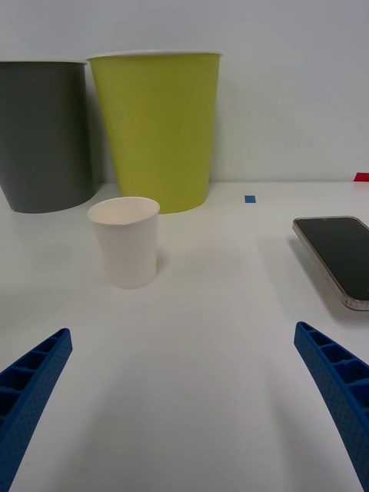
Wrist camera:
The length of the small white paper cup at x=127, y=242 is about 100mm.
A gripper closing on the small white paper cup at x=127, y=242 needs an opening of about 59mm.
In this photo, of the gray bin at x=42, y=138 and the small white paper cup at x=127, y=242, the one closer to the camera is the small white paper cup.
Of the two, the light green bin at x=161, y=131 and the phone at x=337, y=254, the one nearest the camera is the phone.
